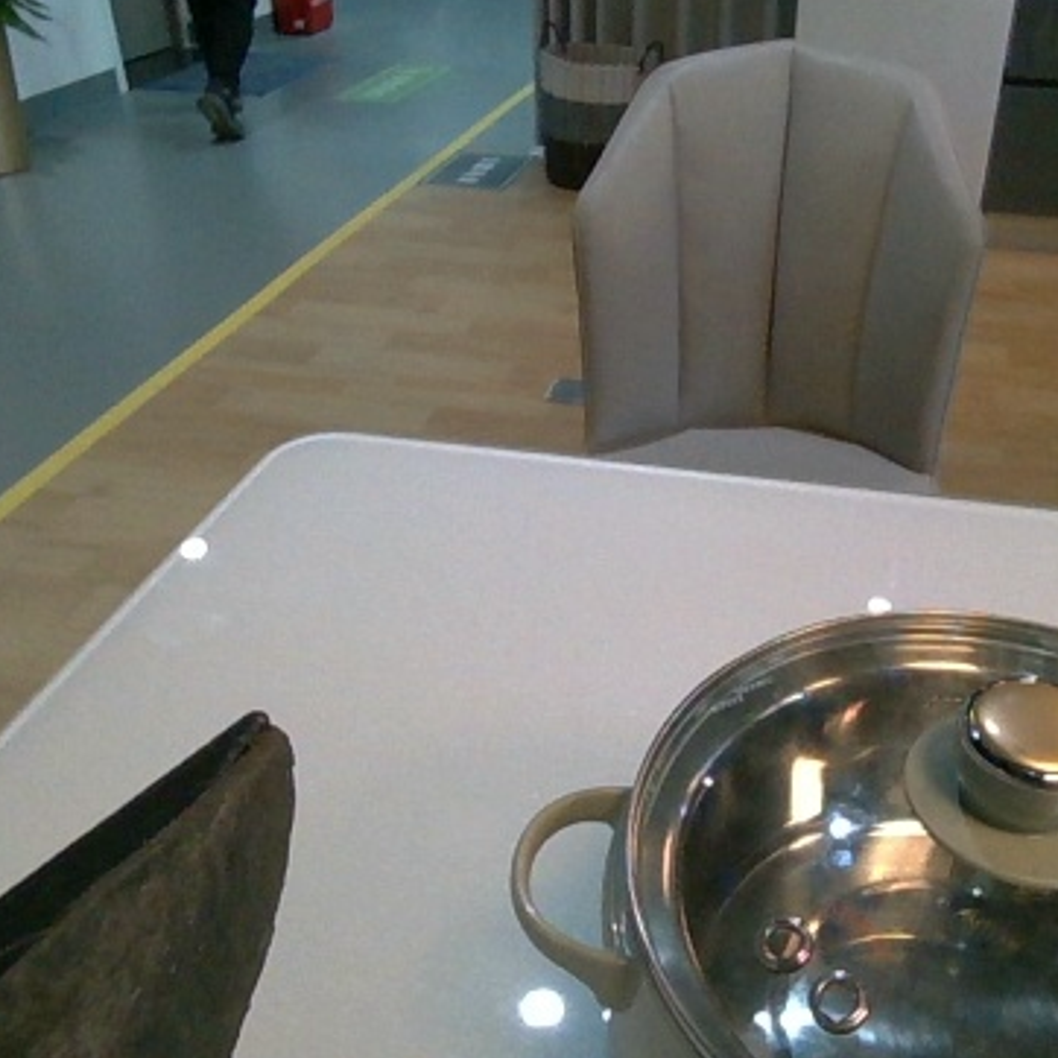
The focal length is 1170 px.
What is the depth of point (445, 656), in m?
0.674
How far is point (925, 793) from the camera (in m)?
0.335
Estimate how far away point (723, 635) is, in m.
0.693
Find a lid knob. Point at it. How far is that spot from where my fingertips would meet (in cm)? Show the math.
Where the fingertips would meet: pixel (759, 762), depth ~ 10.2 cm
Lid knob: pixel (1041, 755), depth ~ 31.9 cm
Forward = object depth - fingertip depth = 31.9 - 10.2 = 21.7 cm
Right of the fingertips ~ 9.7 cm
Down from the fingertips ~ 4.4 cm
Distance = sqrt(forward**2 + right**2 + down**2) = sqrt(21.7**2 + 9.7**2 + 4.4**2) = 24.2 cm
